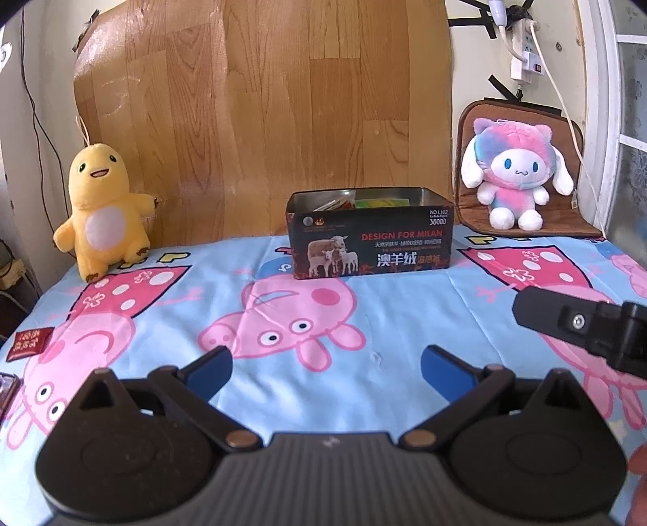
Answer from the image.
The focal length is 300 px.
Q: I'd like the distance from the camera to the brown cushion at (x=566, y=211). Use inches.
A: 21.3 in
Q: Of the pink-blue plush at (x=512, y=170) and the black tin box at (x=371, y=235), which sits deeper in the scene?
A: the pink-blue plush
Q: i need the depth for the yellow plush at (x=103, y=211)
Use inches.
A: 14.3 in
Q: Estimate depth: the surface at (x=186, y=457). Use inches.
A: 1.9 in
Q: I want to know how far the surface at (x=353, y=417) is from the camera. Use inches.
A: 7.7 in
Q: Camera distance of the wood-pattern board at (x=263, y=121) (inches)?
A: 18.4 in
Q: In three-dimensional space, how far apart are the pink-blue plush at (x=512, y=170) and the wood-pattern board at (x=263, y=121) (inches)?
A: 17.0 in
